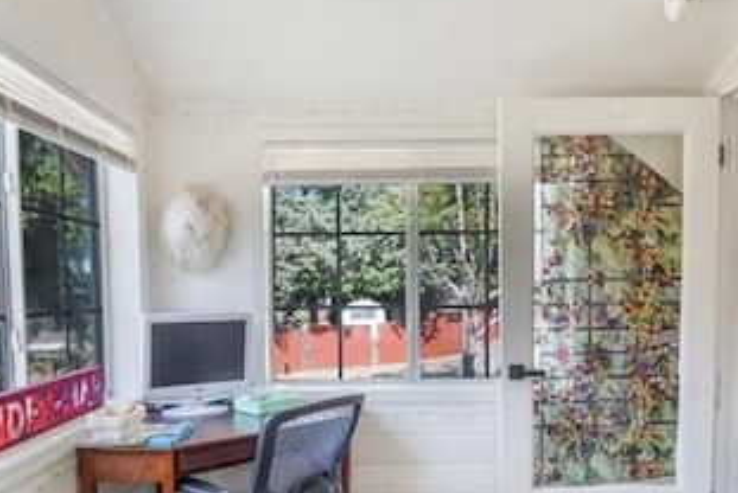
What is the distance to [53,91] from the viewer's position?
2.19m

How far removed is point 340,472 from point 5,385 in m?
1.18

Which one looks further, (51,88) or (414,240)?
(414,240)

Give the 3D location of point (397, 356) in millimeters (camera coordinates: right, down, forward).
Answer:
(132, 522, 3171)

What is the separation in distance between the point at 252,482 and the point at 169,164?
1.59 meters

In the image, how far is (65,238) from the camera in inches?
100

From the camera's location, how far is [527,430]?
9.20 ft

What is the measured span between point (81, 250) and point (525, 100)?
1855mm

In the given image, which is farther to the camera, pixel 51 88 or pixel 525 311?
pixel 525 311

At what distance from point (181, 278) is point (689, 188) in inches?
85.2

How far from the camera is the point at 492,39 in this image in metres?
2.80

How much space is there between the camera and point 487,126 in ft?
10.4

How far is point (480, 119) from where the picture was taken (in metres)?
3.18

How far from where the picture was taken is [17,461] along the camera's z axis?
5.76 feet

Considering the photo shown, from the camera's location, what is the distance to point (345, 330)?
10.4 feet

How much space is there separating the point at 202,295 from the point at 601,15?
6.38ft

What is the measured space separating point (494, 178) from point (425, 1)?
91cm

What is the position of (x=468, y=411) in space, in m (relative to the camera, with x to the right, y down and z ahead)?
(0.45, 0.75, 3.05)

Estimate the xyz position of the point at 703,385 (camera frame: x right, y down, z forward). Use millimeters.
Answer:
(1377, 580, 2810)

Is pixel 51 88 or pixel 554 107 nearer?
pixel 51 88

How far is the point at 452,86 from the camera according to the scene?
306 cm
